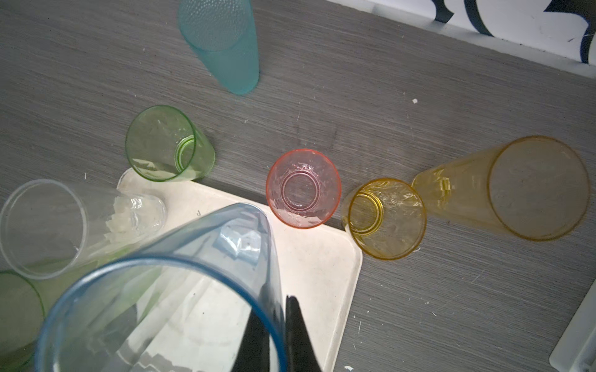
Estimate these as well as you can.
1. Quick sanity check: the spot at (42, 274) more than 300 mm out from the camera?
Nope.
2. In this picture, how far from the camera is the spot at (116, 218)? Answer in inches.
8.6 in.
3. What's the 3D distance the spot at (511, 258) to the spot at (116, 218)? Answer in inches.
20.3 in.
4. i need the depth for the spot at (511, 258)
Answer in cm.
30.4 cm.
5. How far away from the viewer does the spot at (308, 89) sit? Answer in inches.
12.8 in.
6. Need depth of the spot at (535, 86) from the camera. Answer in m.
0.309 m.
